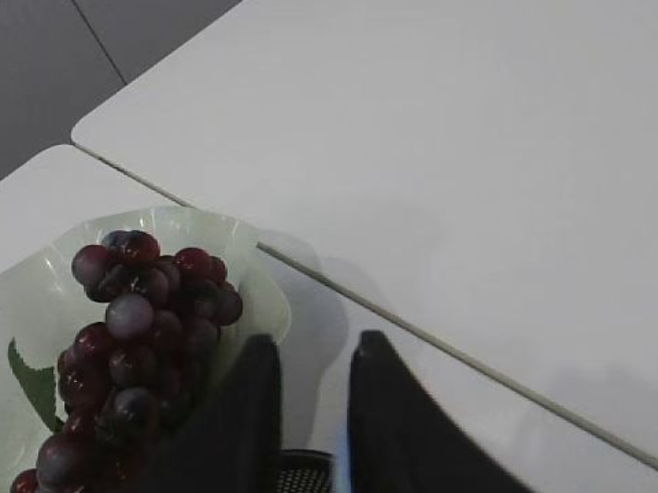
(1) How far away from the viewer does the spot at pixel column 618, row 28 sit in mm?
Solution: 483 mm
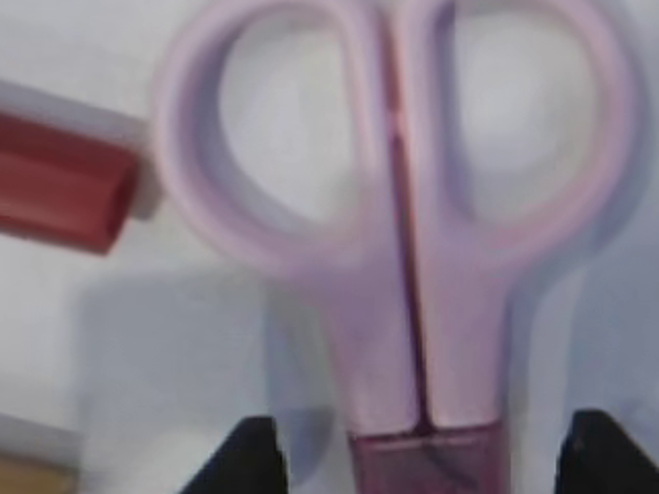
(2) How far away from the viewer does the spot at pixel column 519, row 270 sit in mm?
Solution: 119 mm
